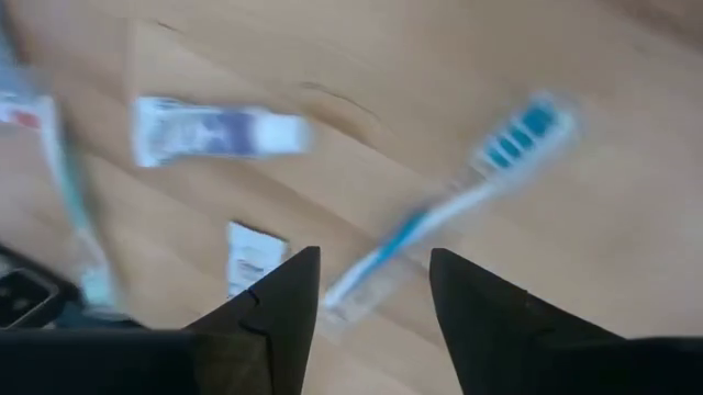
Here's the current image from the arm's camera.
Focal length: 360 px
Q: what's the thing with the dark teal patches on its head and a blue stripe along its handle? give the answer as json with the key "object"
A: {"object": "toothbrush"}
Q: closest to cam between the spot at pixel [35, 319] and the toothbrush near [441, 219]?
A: The toothbrush near [441, 219].
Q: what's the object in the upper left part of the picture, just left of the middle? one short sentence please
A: it's a small white and purple-blue tube with a white cap.
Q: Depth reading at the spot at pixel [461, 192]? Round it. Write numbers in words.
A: Sixteen centimetres.
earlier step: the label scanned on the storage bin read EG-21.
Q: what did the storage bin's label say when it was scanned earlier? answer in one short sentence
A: the bin's label read EG-21.
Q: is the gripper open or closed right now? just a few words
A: it's open
